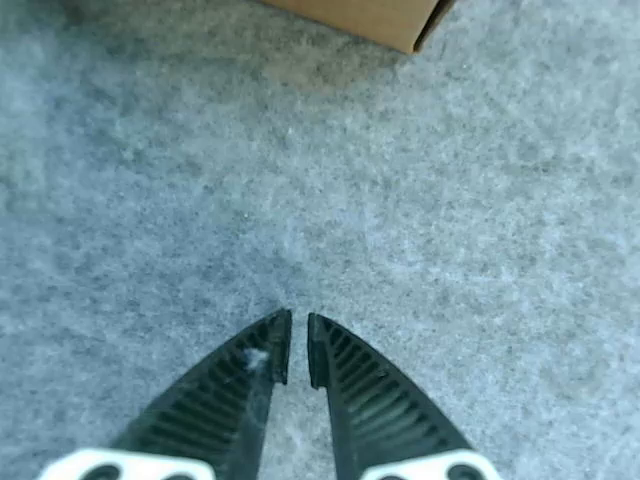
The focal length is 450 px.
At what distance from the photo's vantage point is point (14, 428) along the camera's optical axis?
0.120m

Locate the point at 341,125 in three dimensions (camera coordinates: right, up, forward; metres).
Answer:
(0.003, 0.036, 0.140)

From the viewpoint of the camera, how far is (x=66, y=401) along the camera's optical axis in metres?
0.123

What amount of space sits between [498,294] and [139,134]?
0.390ft

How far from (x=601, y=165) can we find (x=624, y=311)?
0.157 feet

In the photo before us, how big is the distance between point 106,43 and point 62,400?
10.3cm

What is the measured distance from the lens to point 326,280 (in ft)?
0.442

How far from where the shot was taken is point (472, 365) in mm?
138

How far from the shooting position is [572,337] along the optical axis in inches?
5.60

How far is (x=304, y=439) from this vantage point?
0.423ft

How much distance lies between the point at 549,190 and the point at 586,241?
0.066ft

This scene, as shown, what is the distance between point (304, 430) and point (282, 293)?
0.039m

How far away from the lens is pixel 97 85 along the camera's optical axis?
0.438 ft

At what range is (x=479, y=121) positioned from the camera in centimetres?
14.5

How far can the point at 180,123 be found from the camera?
0.135 meters

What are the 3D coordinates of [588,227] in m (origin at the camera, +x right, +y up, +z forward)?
(0.083, 0.004, 0.146)

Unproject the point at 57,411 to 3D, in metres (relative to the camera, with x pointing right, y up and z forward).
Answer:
(-0.075, -0.046, 0.122)

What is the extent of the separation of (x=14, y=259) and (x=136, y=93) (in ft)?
0.191
